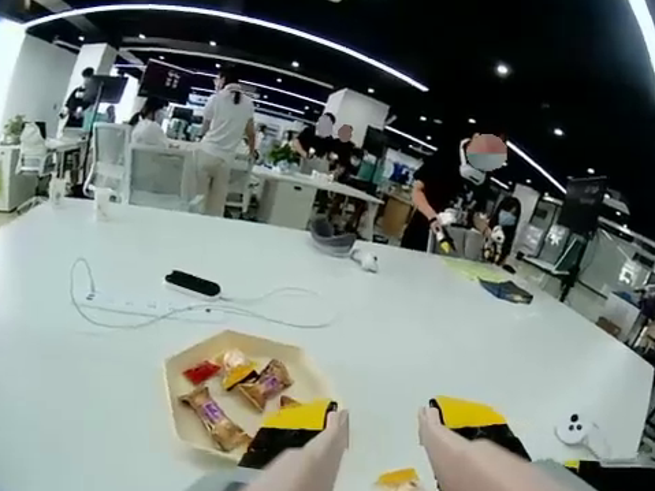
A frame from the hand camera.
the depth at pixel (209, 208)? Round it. 2.23 meters.
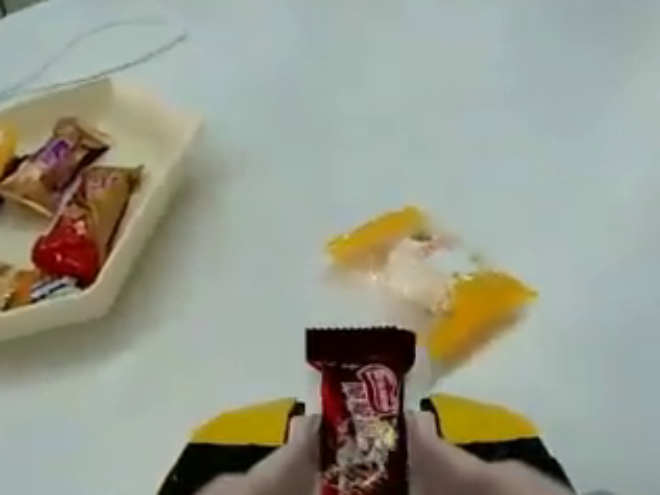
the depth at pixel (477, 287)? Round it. 0.15 meters.
